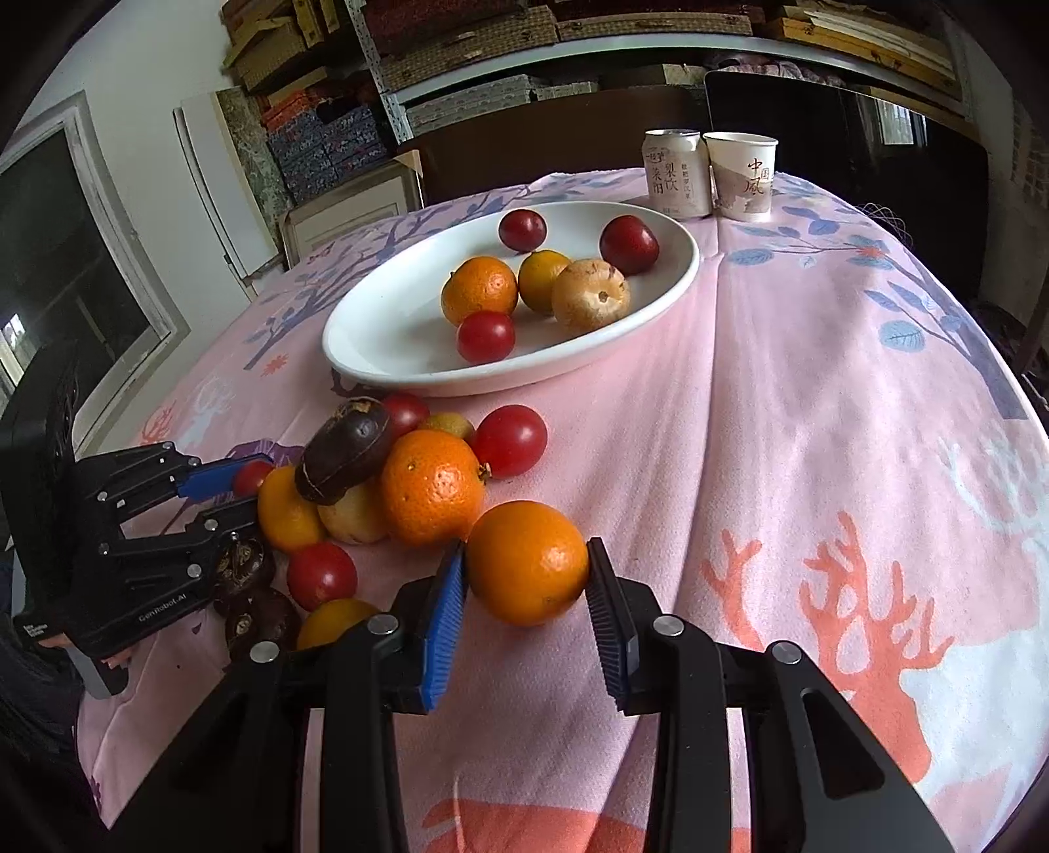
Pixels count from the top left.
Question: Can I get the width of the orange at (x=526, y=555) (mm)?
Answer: 35

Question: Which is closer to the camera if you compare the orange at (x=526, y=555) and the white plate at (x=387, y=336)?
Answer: orange

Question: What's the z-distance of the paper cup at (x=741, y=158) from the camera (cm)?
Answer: 24.9

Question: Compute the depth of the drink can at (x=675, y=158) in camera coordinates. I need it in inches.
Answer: 11.0

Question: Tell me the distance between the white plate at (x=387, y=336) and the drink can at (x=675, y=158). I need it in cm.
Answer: 29.7

